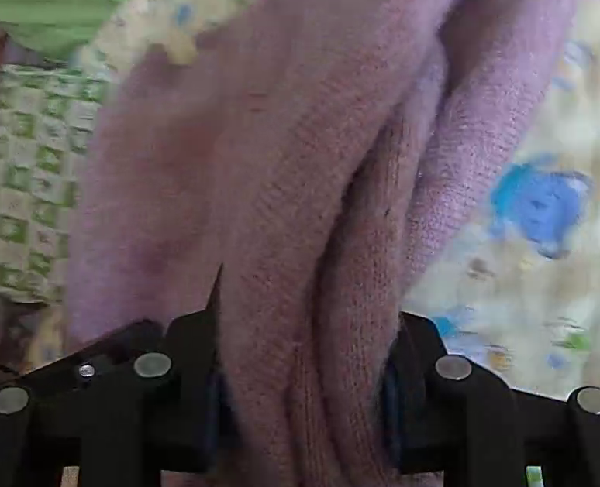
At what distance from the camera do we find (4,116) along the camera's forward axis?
0.55 metres

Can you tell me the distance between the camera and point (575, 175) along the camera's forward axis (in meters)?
0.12

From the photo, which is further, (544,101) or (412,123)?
(544,101)

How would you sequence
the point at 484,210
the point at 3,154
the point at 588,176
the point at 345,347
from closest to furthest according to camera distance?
the point at 345,347 → the point at 588,176 → the point at 484,210 → the point at 3,154

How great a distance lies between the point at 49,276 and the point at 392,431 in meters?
0.61

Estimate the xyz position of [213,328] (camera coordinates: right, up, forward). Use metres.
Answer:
(-0.018, -0.018, 0.096)

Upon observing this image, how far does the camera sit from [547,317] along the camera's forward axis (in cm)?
12.9

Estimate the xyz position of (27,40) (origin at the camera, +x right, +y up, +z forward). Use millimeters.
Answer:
(-421, 291, 590)

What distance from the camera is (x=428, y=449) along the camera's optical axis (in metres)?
0.07

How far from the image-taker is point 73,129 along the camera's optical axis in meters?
0.55

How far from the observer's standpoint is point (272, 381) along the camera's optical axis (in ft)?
0.29

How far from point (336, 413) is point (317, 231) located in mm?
36

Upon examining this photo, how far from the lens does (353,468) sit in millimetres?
88

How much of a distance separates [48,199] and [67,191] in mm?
32

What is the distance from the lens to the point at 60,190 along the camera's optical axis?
0.56 m

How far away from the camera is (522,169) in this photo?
13.5cm

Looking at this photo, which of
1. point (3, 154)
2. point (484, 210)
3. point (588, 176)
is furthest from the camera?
point (3, 154)

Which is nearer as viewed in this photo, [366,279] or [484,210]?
[366,279]

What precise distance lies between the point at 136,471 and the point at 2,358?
2.443ft

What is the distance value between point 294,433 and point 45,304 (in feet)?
2.27

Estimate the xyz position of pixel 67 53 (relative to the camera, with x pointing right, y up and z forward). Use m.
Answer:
(-0.351, 0.269, 0.606)

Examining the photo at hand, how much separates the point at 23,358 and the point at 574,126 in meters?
0.78

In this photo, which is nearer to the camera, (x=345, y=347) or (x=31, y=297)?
(x=345, y=347)
